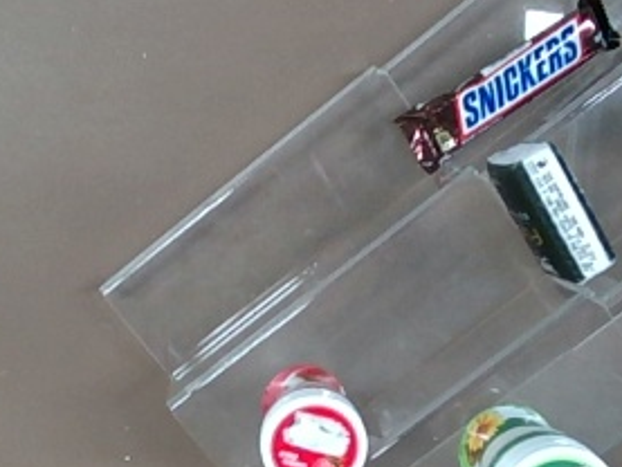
1. Give the 3D distance separating the spot at pixel (176, 344) and the spot at pixel (225, 447).
A) 16 cm B) 8 cm
B
2. Find the distance between the spot at pixel (571, 344) and the camera.
A) 100 cm B) 27 cm C) 52 cm
C
3. how far away is the spot at pixel (176, 344) from the camera in this shot
A) 19 cm B) 58 cm C) 33 cm
B
